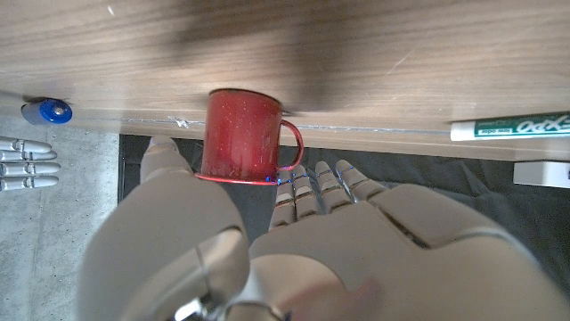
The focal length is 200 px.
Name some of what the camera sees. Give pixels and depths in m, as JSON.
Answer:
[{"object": "green-capped marker pen", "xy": [511, 127], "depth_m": 0.177}, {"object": "red speckled cup", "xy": [239, 134], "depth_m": 0.175}]

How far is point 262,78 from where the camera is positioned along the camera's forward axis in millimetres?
156

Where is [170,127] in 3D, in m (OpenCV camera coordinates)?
(-0.258, -0.083, 0.464)

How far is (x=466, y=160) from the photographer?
472mm

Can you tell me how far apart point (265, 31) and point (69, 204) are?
994 millimetres

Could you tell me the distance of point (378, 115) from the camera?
0.217 m

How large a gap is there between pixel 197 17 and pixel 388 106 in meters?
0.170

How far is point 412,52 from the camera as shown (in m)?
0.105

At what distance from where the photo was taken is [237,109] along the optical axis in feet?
0.572

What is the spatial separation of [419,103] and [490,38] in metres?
0.086

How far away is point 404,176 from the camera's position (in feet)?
1.661

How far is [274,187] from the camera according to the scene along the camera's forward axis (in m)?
0.602

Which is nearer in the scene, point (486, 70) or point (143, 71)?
point (486, 70)

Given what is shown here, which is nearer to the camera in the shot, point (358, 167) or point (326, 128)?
point (326, 128)

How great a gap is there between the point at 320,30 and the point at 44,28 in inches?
6.32

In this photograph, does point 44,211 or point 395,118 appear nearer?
point 395,118

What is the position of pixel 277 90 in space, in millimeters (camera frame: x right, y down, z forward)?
(-3, -61, 176)

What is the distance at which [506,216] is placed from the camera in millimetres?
445
